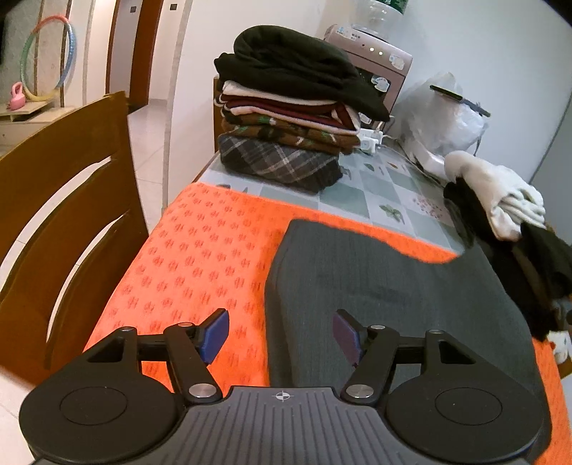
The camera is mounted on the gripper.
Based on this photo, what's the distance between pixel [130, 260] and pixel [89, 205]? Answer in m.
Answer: distance from pixel [130, 260] to pixel [89, 205] is roughly 0.164 m
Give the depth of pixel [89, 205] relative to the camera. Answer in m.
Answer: In camera coordinates, pixel [89, 205] has a depth of 0.338 m.
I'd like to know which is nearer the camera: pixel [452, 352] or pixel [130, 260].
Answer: Of pixel [452, 352] and pixel [130, 260], the lower depth value goes to pixel [452, 352].
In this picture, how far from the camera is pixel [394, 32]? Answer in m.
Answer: The z-distance from the camera to pixel [394, 32] is 0.686 m.
